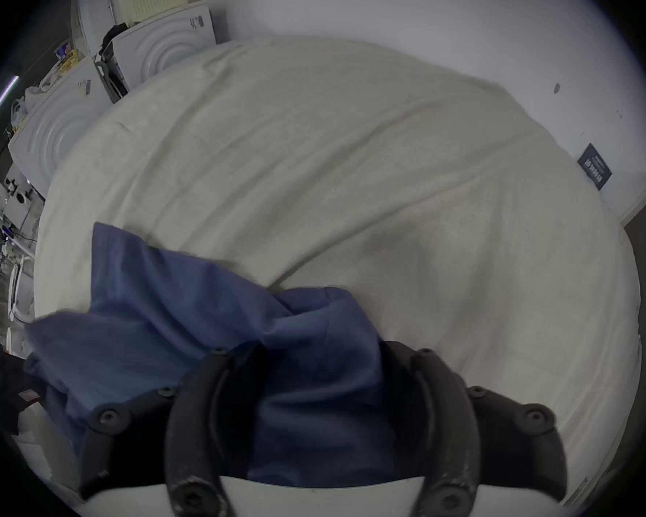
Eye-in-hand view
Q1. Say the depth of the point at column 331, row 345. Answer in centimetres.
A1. Roughly 10.1 centimeters.

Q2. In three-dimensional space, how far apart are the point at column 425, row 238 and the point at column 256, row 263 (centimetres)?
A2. Roughly 10.7 centimeters.

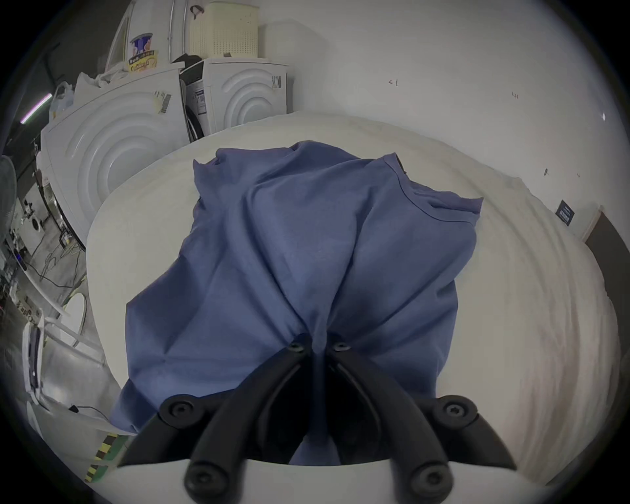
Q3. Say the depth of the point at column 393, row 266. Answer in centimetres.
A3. Roughly 14.0 centimeters.

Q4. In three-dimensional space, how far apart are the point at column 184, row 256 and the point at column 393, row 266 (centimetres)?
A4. Roughly 18.0 centimeters.

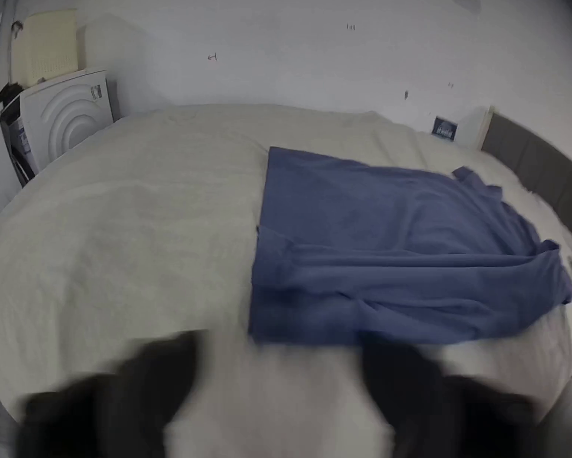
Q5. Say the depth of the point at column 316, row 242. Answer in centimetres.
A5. Roughly 21.6 centimeters.

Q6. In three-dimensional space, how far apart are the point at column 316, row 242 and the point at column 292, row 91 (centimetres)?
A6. Roughly 95.6 centimeters.

